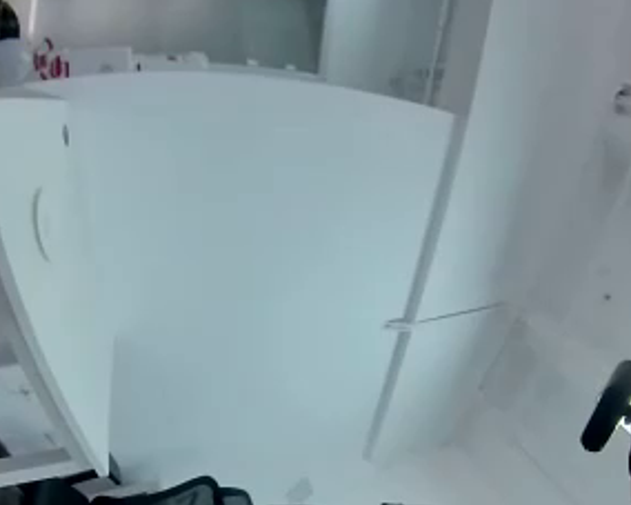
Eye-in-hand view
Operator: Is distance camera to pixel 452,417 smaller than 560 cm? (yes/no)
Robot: yes
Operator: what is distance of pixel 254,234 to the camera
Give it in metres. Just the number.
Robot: 1.319
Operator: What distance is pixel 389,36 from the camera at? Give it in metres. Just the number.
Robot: 3.096
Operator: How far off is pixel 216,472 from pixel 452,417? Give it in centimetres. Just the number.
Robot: 198.5
